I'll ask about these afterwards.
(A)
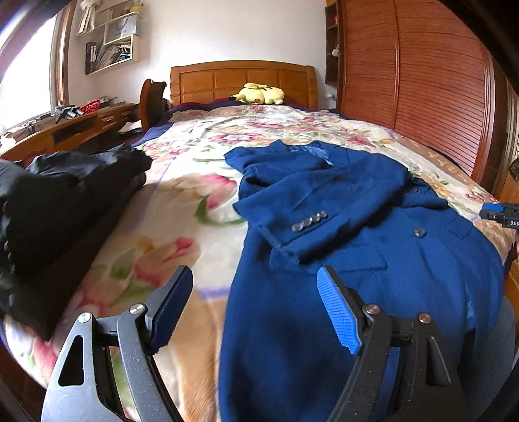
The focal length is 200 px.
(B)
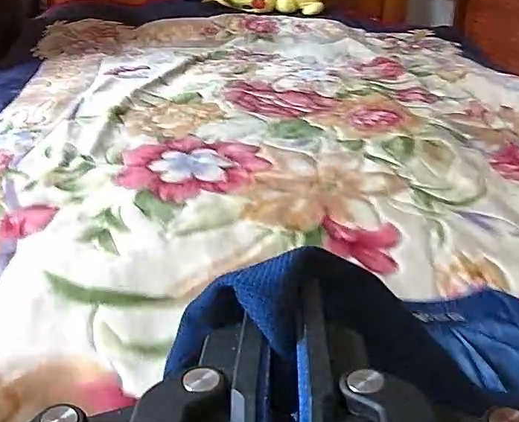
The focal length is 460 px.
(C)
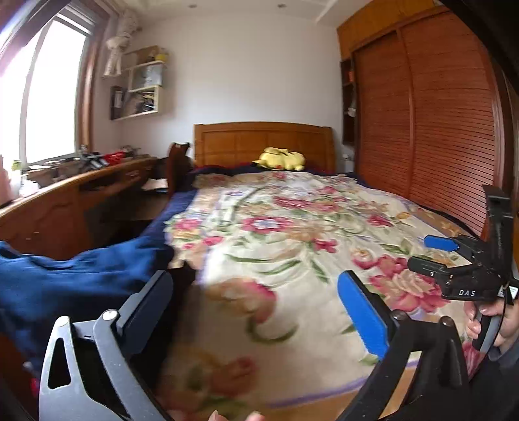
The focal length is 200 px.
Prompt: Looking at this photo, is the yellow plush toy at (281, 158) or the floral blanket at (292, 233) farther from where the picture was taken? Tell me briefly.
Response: I think the yellow plush toy.

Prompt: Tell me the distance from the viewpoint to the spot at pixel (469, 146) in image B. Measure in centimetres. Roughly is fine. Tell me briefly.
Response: The spot at pixel (469, 146) in image B sits about 71 centimetres away.

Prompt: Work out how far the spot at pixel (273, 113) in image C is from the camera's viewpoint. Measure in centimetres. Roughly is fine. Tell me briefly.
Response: Depth: 183 centimetres.

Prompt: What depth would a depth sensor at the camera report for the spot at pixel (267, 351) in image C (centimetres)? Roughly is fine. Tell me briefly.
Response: That's 27 centimetres.

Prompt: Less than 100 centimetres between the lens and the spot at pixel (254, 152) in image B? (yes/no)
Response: yes

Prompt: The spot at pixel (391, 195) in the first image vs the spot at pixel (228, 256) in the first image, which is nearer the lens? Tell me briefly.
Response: It's the spot at pixel (228, 256) in the first image.

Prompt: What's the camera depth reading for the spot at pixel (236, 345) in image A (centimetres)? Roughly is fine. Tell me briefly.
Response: Estimated at 12 centimetres.

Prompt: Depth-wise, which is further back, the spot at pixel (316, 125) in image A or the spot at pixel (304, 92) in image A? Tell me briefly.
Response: The spot at pixel (304, 92) in image A, I'd say.

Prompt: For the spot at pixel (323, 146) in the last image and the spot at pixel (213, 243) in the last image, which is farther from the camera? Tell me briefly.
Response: the spot at pixel (323, 146) in the last image

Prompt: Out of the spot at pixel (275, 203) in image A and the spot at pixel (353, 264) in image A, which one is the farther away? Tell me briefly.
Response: Probably the spot at pixel (275, 203) in image A.

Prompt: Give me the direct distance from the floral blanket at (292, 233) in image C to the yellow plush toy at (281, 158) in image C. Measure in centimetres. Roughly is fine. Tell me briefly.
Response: I'd say 115 centimetres.

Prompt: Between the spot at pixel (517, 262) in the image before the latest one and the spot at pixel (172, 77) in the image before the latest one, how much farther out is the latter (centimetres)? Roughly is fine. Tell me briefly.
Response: Estimated 52 centimetres.

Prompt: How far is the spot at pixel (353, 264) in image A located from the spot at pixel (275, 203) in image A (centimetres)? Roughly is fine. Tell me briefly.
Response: Straight line: 13 centimetres.

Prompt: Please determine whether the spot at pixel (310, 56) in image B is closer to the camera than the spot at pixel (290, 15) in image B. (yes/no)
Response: yes

